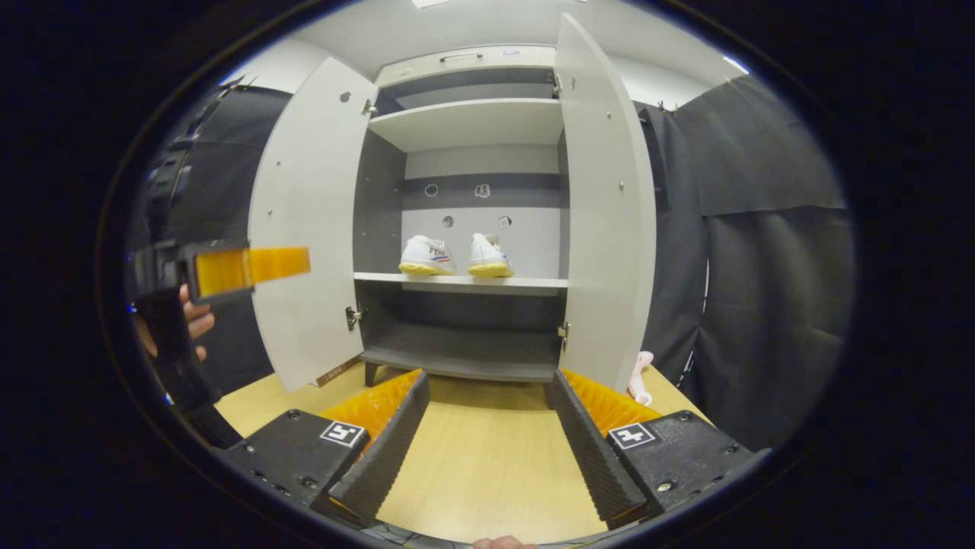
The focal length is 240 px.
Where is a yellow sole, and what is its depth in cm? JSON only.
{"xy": [496, 269], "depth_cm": 39.9}
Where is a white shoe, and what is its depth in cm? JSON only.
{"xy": [424, 260], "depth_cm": 42.2}
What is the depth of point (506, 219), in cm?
69.6
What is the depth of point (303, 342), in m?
0.336
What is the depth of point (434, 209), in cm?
72.7
